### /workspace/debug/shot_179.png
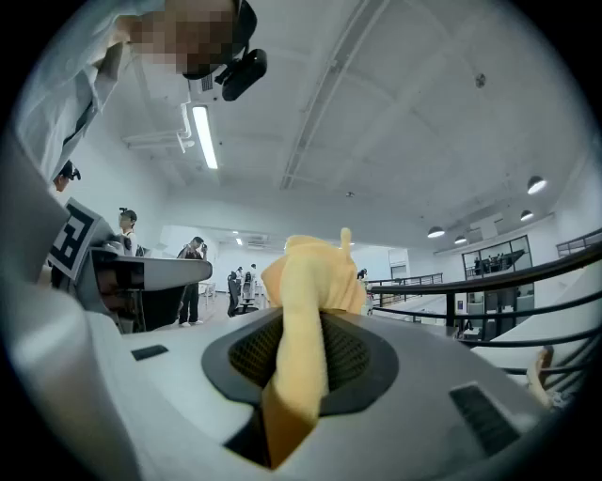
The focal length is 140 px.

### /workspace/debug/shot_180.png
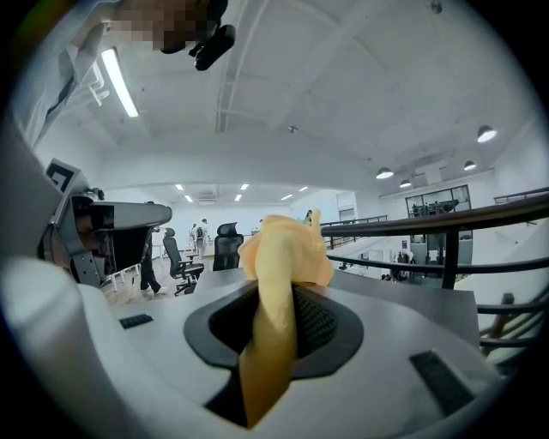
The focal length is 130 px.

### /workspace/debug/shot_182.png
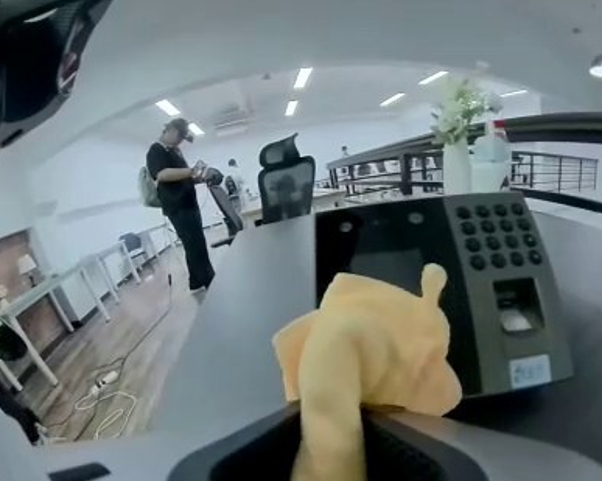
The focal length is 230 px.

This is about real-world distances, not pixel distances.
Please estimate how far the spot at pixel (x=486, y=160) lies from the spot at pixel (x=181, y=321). 8.4ft
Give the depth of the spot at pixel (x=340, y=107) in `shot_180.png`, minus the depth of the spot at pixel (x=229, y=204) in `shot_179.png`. -3.5ft
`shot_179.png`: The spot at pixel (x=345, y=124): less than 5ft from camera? no
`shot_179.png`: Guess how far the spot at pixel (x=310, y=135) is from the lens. 7.0ft
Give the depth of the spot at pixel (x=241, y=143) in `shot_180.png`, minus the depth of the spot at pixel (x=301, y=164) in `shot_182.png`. 4.9ft
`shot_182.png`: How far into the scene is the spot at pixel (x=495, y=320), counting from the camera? 0.3ft
